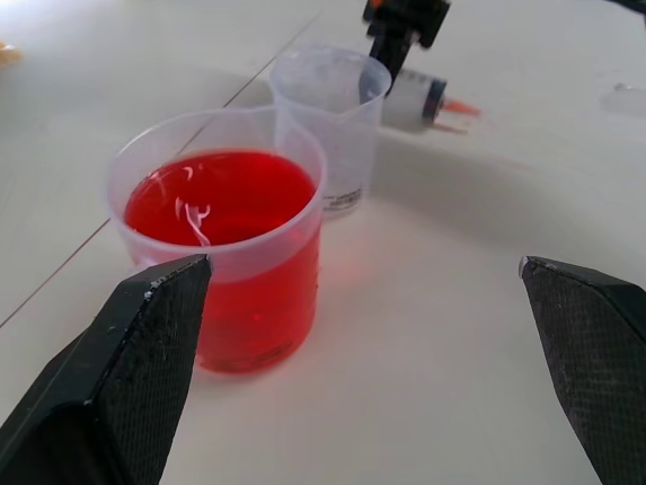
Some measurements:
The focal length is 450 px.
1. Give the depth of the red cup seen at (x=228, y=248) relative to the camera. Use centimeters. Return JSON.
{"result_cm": 15.7}
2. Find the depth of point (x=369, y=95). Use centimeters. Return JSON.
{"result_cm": 28.8}
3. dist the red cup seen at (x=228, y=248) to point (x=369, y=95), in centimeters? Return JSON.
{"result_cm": 17.6}
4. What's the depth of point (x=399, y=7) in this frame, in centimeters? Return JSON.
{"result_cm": 30.1}
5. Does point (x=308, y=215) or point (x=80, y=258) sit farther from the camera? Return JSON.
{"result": "point (x=80, y=258)"}
